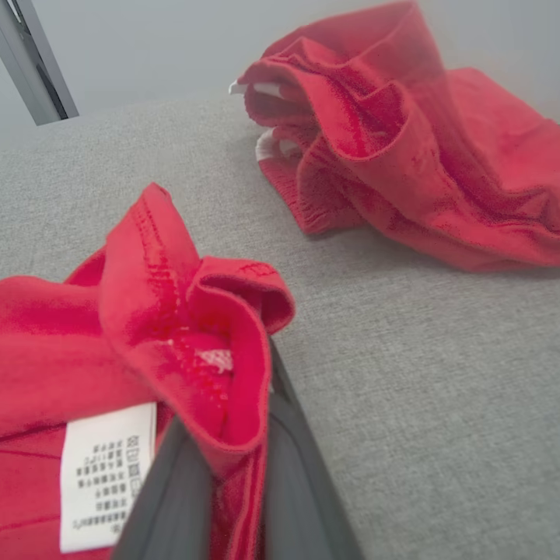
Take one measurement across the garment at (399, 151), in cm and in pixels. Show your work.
Real size ≈ 14.8 cm
Edges: (273, 43), (532, 265)
Size in the image = √((532 − 273)² + (265 − 43)²) = 341 px
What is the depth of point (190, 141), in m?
0.249
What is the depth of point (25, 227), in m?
0.205
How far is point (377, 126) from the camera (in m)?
0.123
